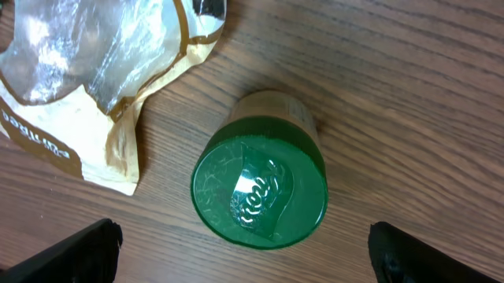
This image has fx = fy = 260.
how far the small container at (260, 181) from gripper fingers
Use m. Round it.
0.03 m.
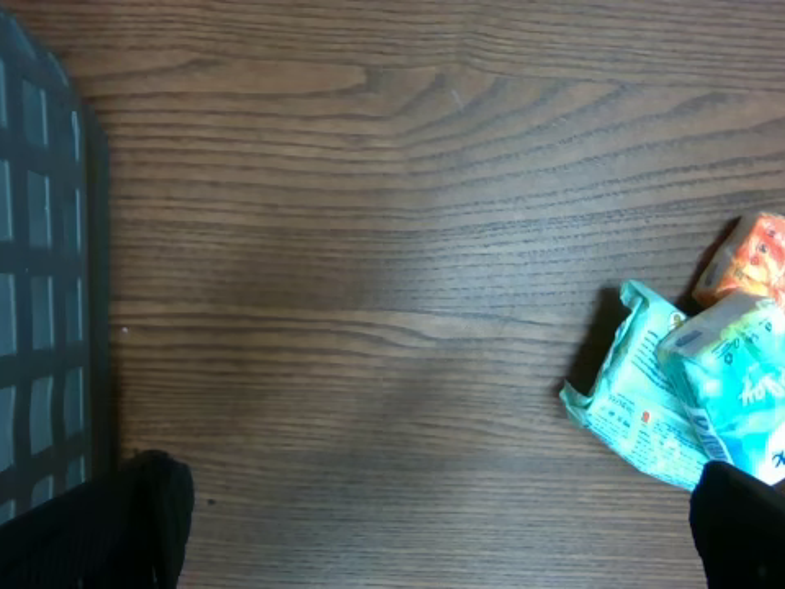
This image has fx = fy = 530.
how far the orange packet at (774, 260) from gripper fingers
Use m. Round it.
0.23 m.
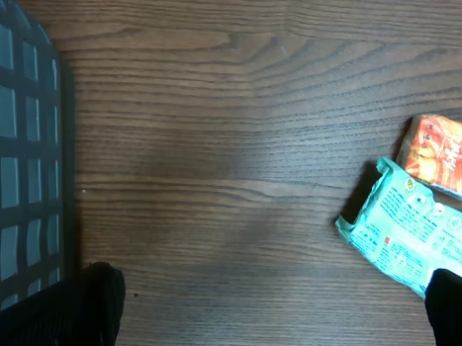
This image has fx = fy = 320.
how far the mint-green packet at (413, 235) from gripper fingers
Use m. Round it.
0.19 m.
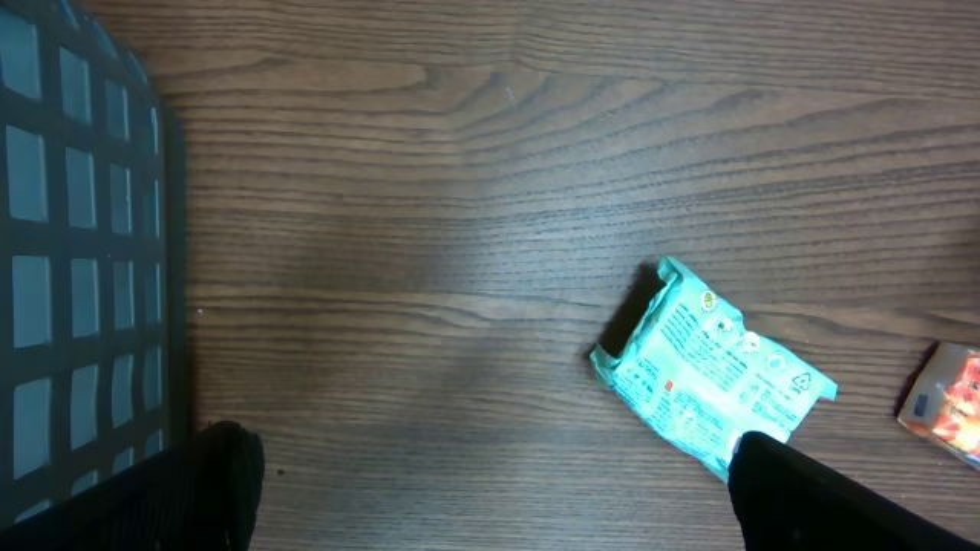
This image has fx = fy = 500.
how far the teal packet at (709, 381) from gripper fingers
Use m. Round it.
0.19 m.
